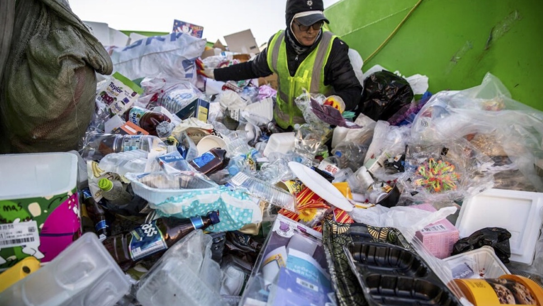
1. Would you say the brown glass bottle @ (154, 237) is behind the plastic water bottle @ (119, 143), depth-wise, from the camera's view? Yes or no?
No
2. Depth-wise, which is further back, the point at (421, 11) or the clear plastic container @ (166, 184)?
In this photo, of the point at (421, 11) and the clear plastic container @ (166, 184), the more distant one is the point at (421, 11).
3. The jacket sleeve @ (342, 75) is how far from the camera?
Looking through the camera, the jacket sleeve @ (342, 75) is about 132.2 centimetres away.
